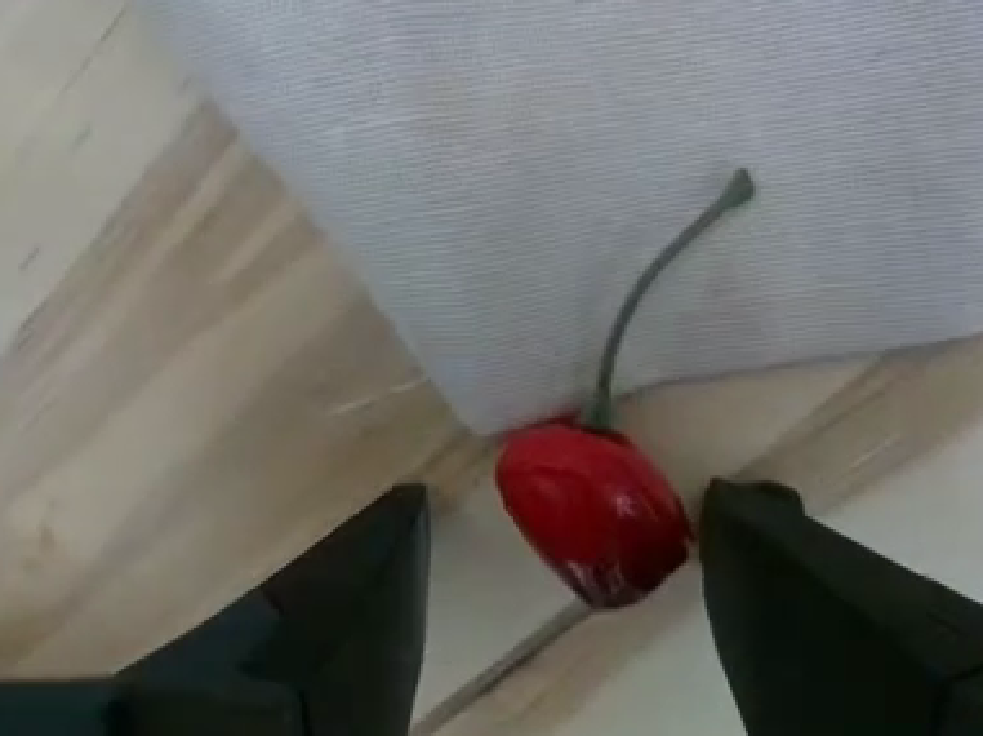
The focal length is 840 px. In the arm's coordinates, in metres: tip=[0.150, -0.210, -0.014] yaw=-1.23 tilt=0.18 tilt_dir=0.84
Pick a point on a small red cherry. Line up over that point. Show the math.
Small red cherry: at (594, 510)
Where the gripper would land: (557, 516)
Offset right in the picture ≈ 0.004 m
Offset up in the picture ≈ 0.006 m
Picture right, in the arm's axes = (cos(yaw), sin(yaw)) = (cos(-1.23), sin(-1.23)) = (0.334, -0.942)
Picture up, in the arm's axes = (-sin(yaw), cos(yaw)) = (0.942, 0.334)
Move = offset right · picture right + offset up · picture up = 0.004 · (0.334, -0.942) + 0.006 · (0.942, 0.334) = (0.007, -0.002) m
Goal = tip + move = (0.150, -0.210) + (0.007, -0.002) = (0.157, -0.212) m
Distance to move = √(0.007² + (-0.002)²) = 0.007 m
Already lined up (within 0.02 m)? 0.007 < 0.02, so yes
